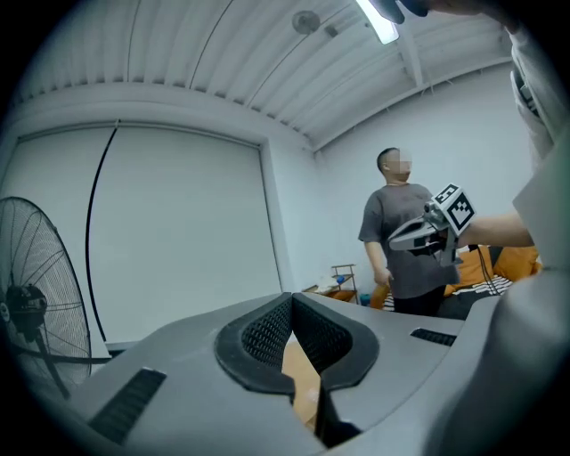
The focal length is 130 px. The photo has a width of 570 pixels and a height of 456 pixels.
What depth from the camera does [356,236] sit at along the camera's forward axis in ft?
5.918

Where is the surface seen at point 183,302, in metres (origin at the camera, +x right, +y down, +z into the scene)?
(-0.824, 0.597, 0.824)

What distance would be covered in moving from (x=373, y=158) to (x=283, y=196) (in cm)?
137.2

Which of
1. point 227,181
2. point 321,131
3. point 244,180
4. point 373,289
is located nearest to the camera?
point 227,181

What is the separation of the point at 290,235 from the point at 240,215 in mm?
571

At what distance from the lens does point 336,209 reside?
2022 mm

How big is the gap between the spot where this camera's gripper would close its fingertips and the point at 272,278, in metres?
1.409

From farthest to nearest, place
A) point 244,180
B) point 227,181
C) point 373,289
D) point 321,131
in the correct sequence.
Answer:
point 321,131 > point 373,289 > point 244,180 > point 227,181

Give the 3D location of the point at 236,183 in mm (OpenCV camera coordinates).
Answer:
(-553, -473, 1379)

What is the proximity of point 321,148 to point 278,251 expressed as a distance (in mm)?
1943

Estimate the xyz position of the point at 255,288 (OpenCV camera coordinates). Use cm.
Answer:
(-31.9, 61.1, 125.7)

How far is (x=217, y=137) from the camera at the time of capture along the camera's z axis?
4.321ft

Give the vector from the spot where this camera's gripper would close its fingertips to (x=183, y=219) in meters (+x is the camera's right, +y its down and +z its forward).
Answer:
(-0.884, -0.118, 0.868)

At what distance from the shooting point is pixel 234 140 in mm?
1446

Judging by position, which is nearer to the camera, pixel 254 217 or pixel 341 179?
pixel 254 217

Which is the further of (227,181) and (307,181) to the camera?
(307,181)

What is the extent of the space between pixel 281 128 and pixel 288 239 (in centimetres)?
157.6

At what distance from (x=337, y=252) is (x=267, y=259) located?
109.6cm

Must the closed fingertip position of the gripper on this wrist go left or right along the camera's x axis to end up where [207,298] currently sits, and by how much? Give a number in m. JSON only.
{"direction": "left", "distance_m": 0.680}

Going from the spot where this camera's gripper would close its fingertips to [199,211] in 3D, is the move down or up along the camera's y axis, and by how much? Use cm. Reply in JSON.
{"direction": "up", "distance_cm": 19.4}

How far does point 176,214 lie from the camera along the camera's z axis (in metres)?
0.944

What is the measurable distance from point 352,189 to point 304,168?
2.538 feet

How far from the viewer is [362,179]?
169.3cm

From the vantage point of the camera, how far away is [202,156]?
117.5 centimetres

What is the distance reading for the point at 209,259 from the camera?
3.453 feet

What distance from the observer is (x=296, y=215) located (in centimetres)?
155.5

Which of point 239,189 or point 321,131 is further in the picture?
point 321,131
